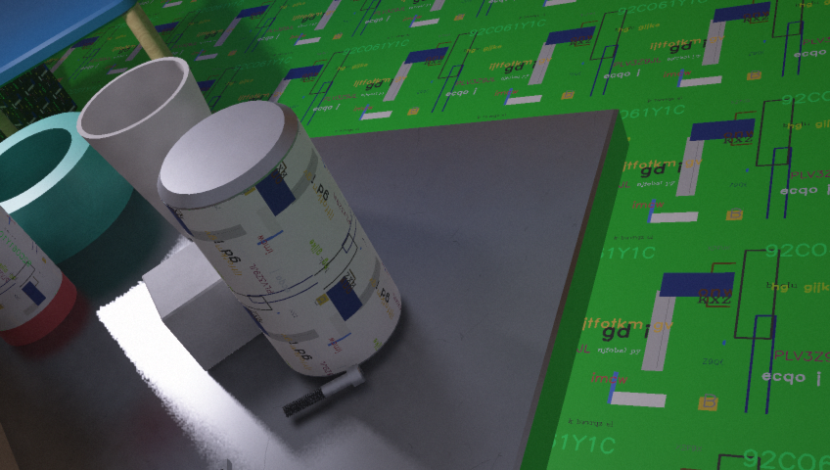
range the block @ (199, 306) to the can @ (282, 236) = 9.9 cm
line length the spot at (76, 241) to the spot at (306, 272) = 27.5 cm
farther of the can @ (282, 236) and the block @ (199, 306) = the block
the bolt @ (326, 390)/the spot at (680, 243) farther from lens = the spot at (680, 243)
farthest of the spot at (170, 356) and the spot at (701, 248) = the spot at (701, 248)
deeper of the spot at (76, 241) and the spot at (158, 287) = the spot at (76, 241)
